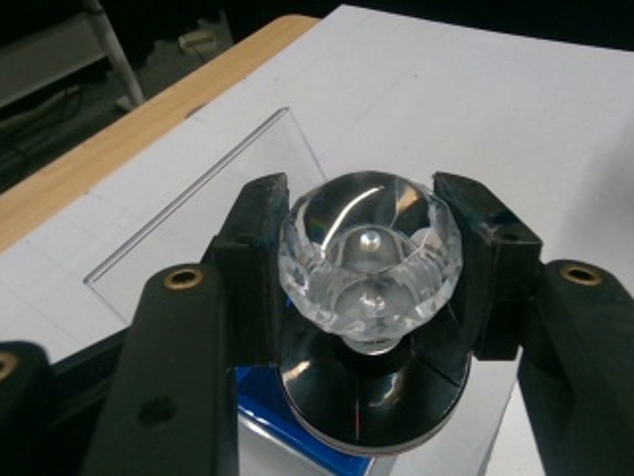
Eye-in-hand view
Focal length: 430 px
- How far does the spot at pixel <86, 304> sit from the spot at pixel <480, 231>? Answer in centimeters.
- Around 27.3 cm.
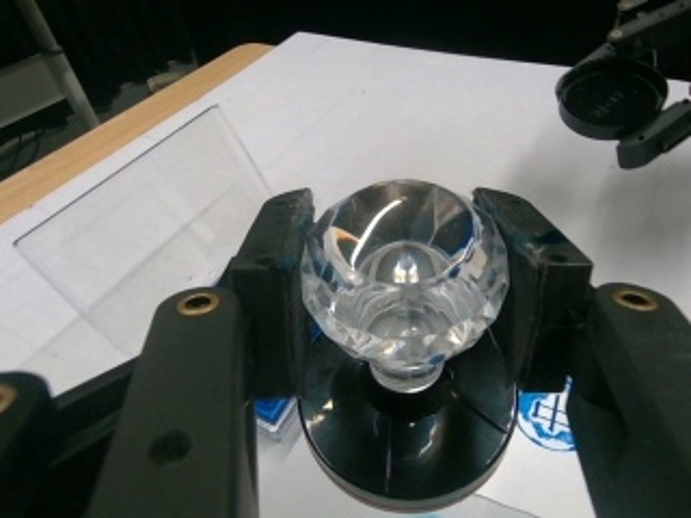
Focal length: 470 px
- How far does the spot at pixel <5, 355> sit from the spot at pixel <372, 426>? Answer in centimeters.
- Around 27.8 cm.
